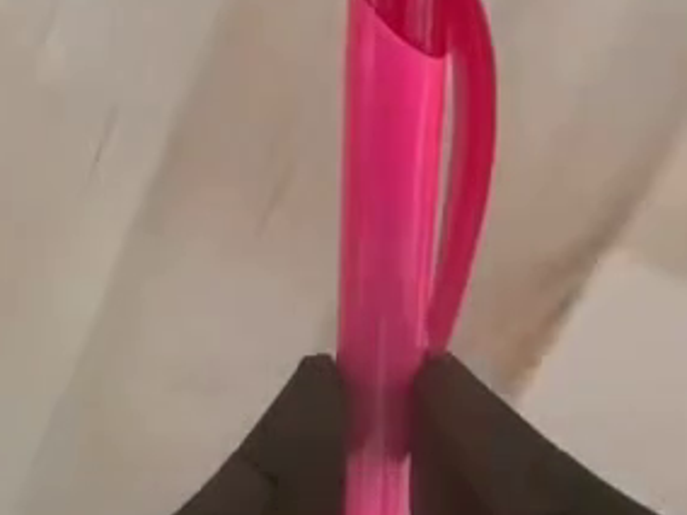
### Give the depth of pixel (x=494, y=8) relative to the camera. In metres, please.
approx. 0.154m

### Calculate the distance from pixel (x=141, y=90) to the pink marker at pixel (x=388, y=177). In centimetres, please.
approx. 8.4cm

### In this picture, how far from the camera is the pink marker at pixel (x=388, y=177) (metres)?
approx. 0.091m

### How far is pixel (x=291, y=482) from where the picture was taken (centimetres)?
approx. 6.9cm

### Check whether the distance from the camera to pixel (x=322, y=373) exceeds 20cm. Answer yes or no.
no

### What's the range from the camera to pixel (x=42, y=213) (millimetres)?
approx. 162mm

